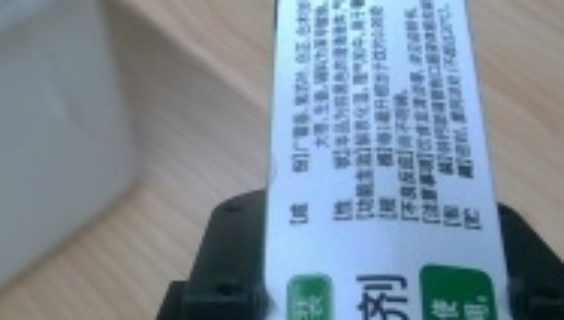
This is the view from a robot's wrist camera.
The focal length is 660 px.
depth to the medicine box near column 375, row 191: 8 centimetres
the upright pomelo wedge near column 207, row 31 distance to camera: not in the image
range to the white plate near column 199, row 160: no white plate in this image
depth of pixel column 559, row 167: 29 centimetres
